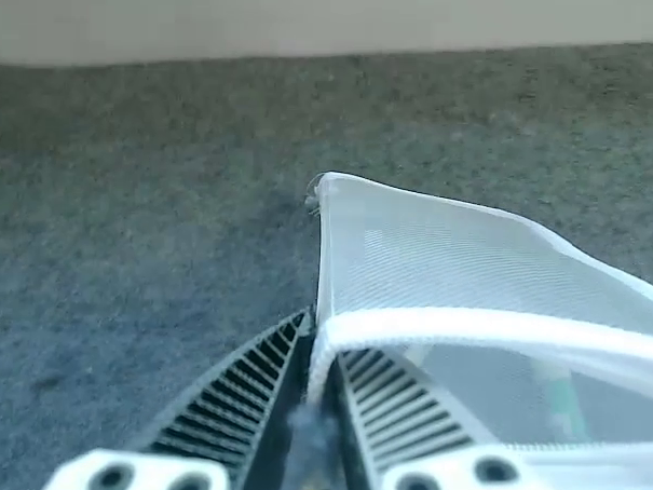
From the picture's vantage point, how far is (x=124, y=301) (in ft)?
1.12

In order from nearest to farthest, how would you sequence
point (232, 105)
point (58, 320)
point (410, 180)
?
1. point (58, 320)
2. point (410, 180)
3. point (232, 105)

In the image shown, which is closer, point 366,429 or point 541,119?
point 366,429

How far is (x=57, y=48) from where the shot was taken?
19.73 inches

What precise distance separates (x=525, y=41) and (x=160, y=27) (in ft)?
1.13

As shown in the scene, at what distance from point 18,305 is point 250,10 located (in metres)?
0.32

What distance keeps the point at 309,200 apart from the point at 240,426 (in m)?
0.30

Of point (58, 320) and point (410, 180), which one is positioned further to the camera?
point (410, 180)

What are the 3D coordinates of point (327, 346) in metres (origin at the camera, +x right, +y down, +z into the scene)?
(0.000, 0.023, 0.111)

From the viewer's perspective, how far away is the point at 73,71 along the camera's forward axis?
0.50 meters

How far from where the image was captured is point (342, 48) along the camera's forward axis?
0.47m

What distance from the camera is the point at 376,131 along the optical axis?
1.403 feet

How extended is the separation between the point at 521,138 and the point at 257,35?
0.26 metres

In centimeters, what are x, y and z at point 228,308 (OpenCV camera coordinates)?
(-6.7, 4.3, 33.3)

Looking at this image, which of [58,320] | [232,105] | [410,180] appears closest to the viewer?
[58,320]

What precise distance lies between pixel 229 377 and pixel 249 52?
17.53 inches

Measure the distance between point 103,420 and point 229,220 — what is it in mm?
161

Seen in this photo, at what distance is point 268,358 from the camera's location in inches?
4.43

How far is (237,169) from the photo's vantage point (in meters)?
0.41

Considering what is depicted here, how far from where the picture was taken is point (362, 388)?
0.329ft

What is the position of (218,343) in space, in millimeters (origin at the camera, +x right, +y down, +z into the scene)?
(-70, 64, 318)

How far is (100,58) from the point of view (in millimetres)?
507

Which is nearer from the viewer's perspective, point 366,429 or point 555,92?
point 366,429
